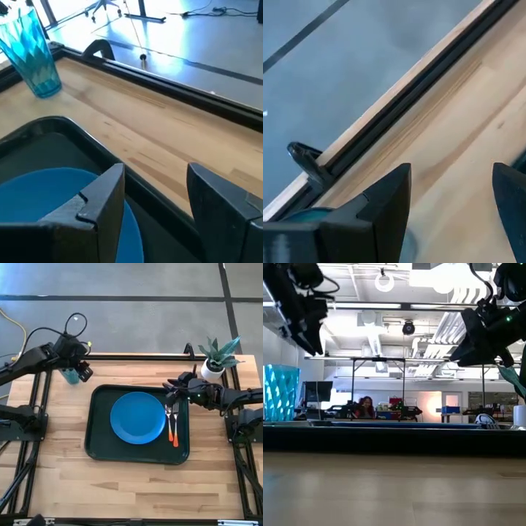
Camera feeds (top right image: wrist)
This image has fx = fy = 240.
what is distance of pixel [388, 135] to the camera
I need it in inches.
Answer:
Approximately 12.9 in
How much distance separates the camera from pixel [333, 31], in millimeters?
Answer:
Approximately 1693 mm
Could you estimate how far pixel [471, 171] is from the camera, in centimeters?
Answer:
Approximately 28.1 cm
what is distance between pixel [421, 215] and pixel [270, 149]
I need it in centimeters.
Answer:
Approximately 142.9 cm
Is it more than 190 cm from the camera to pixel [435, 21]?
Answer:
No
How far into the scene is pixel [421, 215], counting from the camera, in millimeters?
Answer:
Approximately 281 mm
